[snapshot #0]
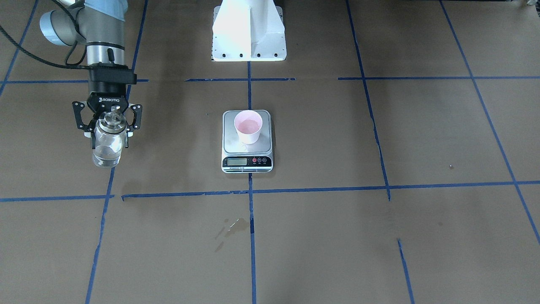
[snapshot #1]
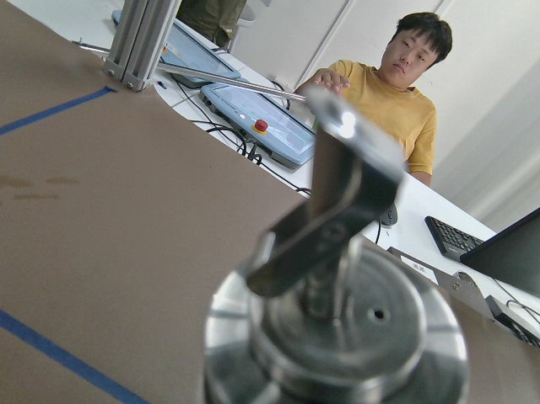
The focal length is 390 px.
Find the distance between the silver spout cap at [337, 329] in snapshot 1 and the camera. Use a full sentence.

The distance from the camera to the silver spout cap at [337, 329] in snapshot 1 is 6 in.

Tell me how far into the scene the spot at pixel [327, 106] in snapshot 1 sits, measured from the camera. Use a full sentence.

Relative to the camera, the spot at pixel [327, 106] in snapshot 1 sits at a depth of 5 in.

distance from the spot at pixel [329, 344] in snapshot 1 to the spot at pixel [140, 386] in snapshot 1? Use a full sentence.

The spot at pixel [329, 344] in snapshot 1 and the spot at pixel [140, 386] in snapshot 1 sit about 8 in from each other.

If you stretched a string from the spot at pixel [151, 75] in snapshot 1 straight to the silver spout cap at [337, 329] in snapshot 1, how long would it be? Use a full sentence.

The distance separating the spot at pixel [151, 75] in snapshot 1 and the silver spout cap at [337, 329] in snapshot 1 is roughly 21 in.

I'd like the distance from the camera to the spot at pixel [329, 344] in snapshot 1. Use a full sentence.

The photo places the spot at pixel [329, 344] in snapshot 1 at a depth of 6 in.

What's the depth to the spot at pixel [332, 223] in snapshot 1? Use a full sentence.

Measured from the camera, the spot at pixel [332, 223] in snapshot 1 is 5 in away.

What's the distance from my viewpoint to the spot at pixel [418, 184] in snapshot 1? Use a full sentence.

The spot at pixel [418, 184] in snapshot 1 appears at a camera distance of 49 in.

